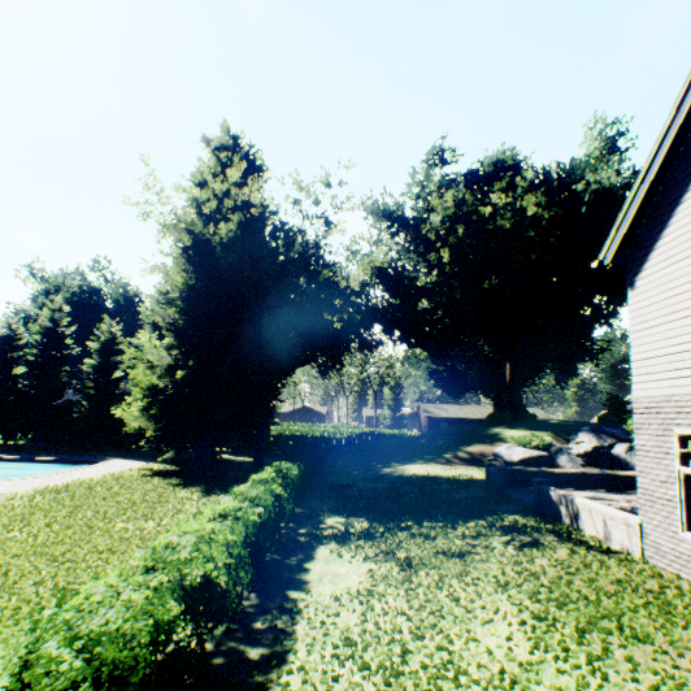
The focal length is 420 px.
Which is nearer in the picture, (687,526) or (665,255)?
(687,526)

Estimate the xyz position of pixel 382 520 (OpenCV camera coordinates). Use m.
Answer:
(1.30, 6.18, 14.40)

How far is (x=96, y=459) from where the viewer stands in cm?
3036

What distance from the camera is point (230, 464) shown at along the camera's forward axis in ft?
100.0

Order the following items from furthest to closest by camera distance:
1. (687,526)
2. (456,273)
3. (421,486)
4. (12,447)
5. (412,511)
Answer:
(456,273) → (12,447) → (421,486) → (412,511) → (687,526)

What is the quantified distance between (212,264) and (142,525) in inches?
688

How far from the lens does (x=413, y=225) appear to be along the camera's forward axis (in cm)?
4579

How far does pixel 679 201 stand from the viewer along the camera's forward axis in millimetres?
8556

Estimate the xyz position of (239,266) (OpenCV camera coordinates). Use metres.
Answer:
(-6.94, -5.09, 27.42)

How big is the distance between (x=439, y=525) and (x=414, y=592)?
5.12 meters

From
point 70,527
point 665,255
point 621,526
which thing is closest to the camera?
point 665,255

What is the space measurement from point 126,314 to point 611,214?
61.5 metres

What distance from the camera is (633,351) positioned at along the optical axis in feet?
31.6

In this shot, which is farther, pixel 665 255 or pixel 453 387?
pixel 453 387

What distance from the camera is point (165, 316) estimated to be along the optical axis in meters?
27.5

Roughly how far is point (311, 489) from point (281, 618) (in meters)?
14.4

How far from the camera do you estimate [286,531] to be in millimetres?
13361

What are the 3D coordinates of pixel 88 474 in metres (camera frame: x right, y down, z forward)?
(-14.58, 7.37, 23.23)

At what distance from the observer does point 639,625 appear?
19.1 feet

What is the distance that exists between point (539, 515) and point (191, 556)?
1079 cm

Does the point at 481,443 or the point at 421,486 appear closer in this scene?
the point at 421,486

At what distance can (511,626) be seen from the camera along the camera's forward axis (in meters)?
6.44

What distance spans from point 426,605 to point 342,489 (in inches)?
569
